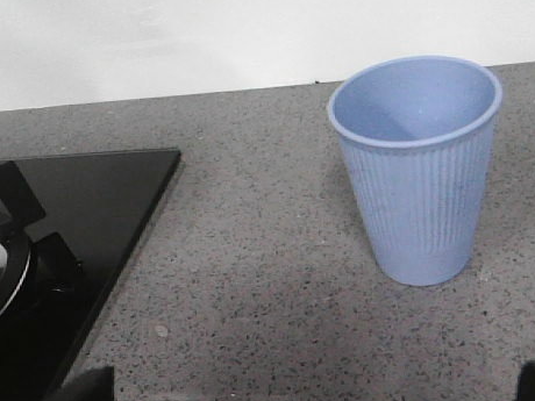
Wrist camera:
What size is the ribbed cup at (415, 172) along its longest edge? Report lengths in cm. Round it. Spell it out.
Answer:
twelve centimetres
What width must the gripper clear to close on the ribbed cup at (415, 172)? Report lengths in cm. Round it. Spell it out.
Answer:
seven centimetres
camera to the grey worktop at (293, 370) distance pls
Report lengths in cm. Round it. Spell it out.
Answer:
thirty centimetres
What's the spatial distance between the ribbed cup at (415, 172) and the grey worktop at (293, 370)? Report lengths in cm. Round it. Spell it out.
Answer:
twelve centimetres
